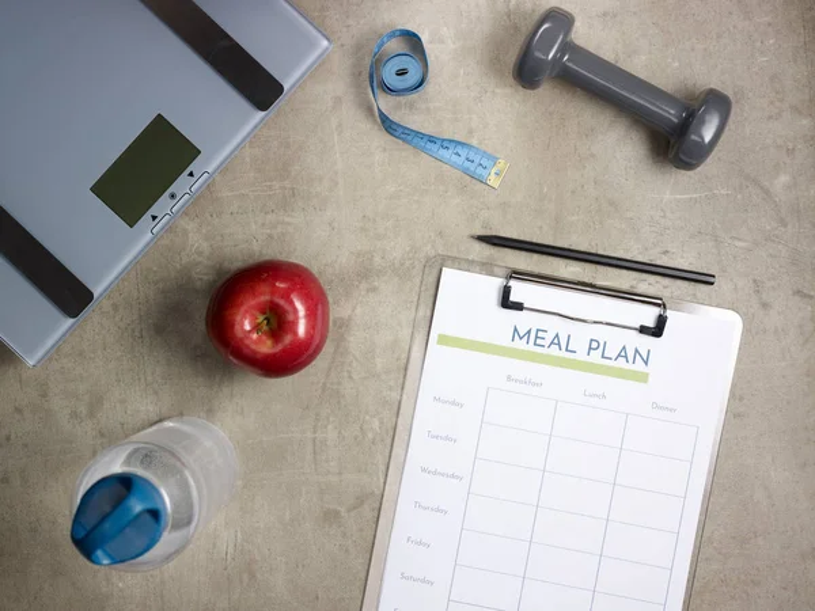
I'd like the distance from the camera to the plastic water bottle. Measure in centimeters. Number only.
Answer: 70.8
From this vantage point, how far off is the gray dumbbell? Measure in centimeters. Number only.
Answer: 77.2
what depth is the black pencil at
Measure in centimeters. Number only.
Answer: 79.6
